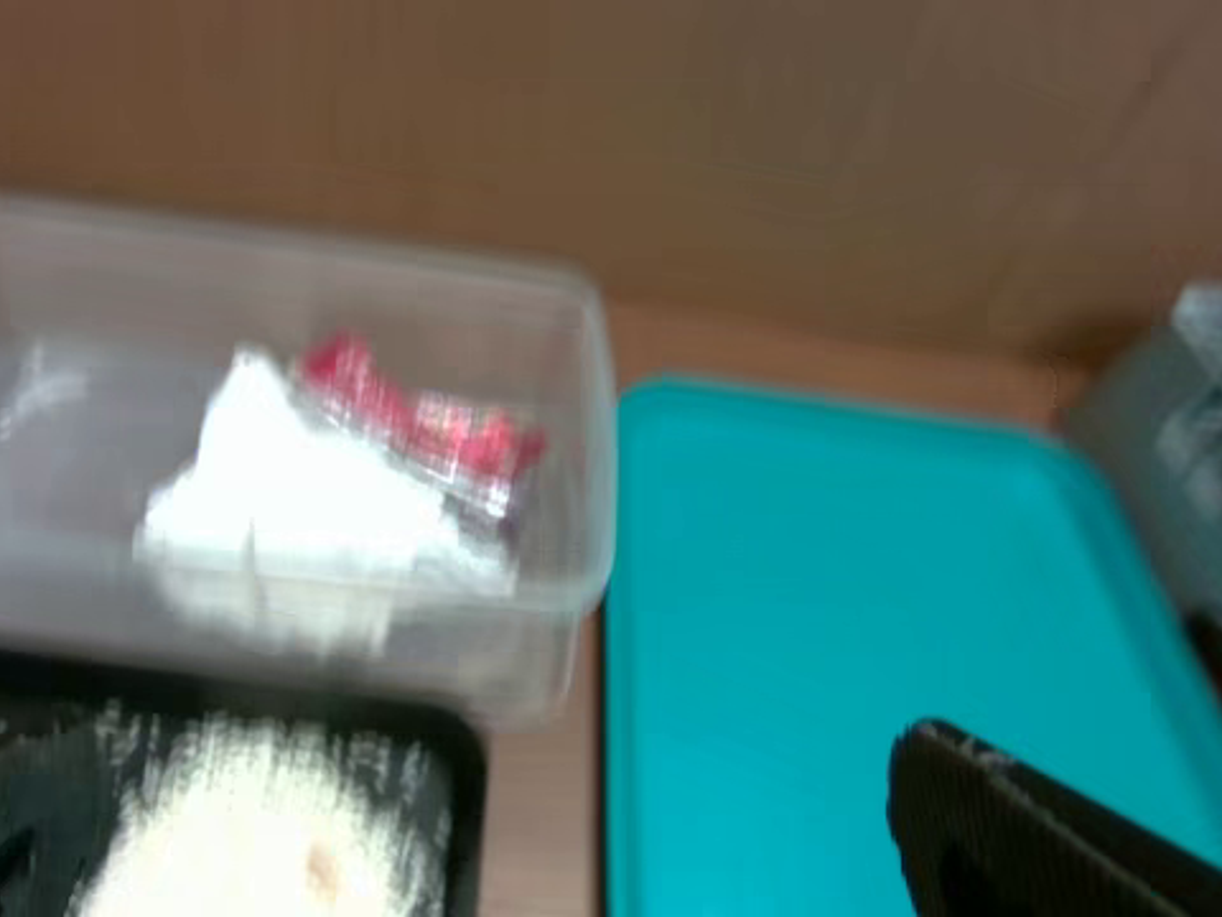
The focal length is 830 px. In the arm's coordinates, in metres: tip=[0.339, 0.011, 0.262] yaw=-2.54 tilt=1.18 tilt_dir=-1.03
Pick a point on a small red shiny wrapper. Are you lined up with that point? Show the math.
Small red shiny wrapper: pixel (462, 441)
Spot straight below the gripper: below the image
Error right in the image: about 0.011 m
Error up in the image: about 0.254 m
Image right, in the arm's axes = (cos(yaw), sin(yaw)) = (cos(-2.54), sin(-2.54)) = (-0.824, -0.566)
Image up, in the arm's axes = (-sin(yaw), cos(yaw)) = (0.566, -0.824)
Move = error right * image right + error up * image up = 0.011 * (-0.824, -0.566) + 0.254 * (0.566, -0.824) = (0.135, -0.216) m
Goal = tip + move = (0.339, 0.011) + (0.135, -0.216) = (0.474, -0.205) m
Length of the move = sqrt(0.135^2 + (-0.216)^2) = 0.255 m
Lined up (within 0.02 m)? 0.255 >= 0.02, so no
